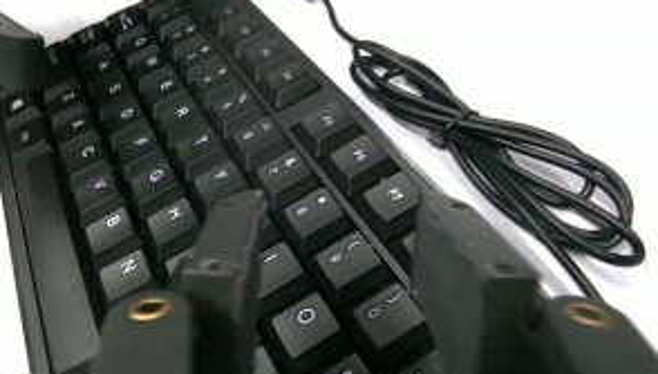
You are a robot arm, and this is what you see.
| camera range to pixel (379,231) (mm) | 140 |
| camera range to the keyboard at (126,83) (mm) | 196 |
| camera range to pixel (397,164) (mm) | 154 |
